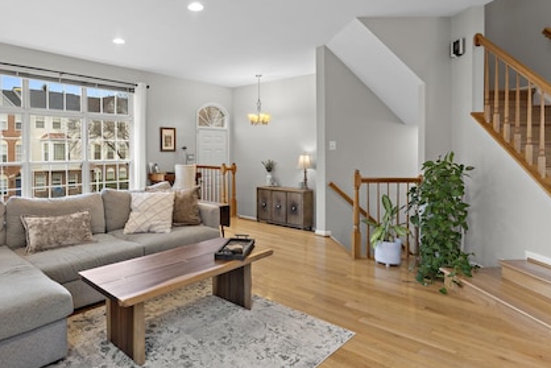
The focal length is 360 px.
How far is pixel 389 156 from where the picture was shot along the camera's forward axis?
18.0 ft

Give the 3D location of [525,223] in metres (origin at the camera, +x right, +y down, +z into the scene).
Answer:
(2.08, 0.31, 3.51)

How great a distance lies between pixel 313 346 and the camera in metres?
2.37

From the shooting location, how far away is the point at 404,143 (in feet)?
18.2

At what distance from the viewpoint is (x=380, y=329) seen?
8.69 feet

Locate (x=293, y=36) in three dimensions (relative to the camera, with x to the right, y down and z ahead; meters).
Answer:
(0.18, -1.79, 4.30)

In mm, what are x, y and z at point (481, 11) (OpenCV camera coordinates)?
(2005, -1741, 3842)

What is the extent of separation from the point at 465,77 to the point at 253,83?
149 inches

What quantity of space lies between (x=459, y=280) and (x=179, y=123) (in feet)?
15.4

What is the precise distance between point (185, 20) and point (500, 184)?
343 centimetres

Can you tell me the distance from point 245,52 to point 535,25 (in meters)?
3.29

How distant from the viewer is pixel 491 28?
464 centimetres

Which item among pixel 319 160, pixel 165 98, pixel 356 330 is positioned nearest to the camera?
pixel 356 330

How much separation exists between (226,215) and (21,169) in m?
2.85

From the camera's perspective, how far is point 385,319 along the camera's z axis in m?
2.79

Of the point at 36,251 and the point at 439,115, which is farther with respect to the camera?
the point at 439,115

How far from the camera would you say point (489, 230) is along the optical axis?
3.88 meters

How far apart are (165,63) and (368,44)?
9.54 ft

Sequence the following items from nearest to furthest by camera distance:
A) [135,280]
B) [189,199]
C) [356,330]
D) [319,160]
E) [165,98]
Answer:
[135,280] < [356,330] < [189,199] < [319,160] < [165,98]

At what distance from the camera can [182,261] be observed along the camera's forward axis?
2487mm

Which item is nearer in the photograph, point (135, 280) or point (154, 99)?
point (135, 280)

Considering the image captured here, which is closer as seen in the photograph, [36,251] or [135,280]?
[135,280]

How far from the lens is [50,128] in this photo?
14.9 ft
